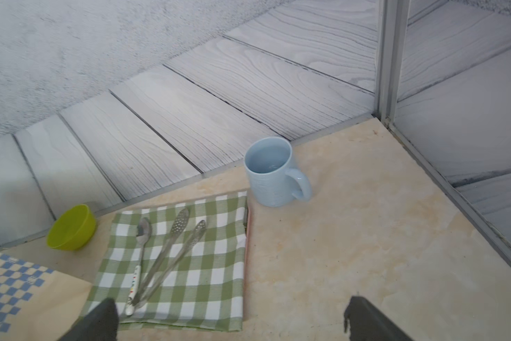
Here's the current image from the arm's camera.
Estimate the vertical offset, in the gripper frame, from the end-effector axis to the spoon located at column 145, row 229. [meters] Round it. For the arm to point straight at the spoon located at column 145, row 229, its up/down shift in gripper coordinates is 0.24 m down.
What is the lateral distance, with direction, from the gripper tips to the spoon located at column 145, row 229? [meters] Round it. The lateral offset of the spoon located at column 145, row 229 from the gripper fingertips is 0.19 m to the left.
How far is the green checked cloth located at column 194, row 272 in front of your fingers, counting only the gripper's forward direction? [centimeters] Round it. The approach depth from the fingertips to the green checked cloth located at column 194, row 272 is about 22 cm.
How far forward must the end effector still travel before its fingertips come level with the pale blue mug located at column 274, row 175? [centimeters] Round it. Only counting the approach direction, the pale blue mug located at column 274, row 175 is forward of the fingertip plane by 27 cm.
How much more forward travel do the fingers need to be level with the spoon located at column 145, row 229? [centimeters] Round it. The remaining forward travel before the fingers are even with the spoon located at column 145, row 229 is 32 cm.
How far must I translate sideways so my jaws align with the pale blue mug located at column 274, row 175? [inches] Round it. Lining my fingers up with the pale blue mug located at column 274, row 175 takes a sideways move of 2 in to the right.
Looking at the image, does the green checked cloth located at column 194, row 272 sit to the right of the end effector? No.
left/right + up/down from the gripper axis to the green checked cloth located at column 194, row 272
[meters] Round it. The in-plane displacement from the gripper axis to the green checked cloth located at column 194, row 272 amounts to 0.07 m to the left and 0.24 m down.
